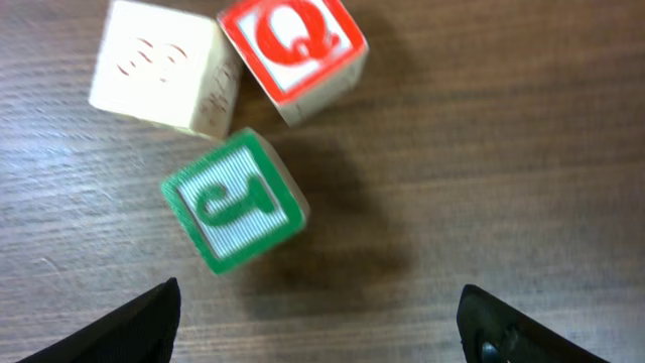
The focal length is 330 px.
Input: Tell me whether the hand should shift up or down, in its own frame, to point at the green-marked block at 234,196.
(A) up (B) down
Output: A
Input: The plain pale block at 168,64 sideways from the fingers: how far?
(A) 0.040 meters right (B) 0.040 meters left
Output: B
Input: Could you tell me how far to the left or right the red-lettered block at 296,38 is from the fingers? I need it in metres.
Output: 0.006 meters left
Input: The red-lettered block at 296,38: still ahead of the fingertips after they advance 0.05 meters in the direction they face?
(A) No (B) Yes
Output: A
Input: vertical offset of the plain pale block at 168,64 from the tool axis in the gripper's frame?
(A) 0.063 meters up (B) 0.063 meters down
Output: A
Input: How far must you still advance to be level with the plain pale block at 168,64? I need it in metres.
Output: 0.020 meters
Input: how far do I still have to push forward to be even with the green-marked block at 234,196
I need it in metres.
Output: 0.005 meters
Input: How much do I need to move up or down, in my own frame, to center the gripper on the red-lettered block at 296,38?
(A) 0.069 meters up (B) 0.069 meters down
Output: A
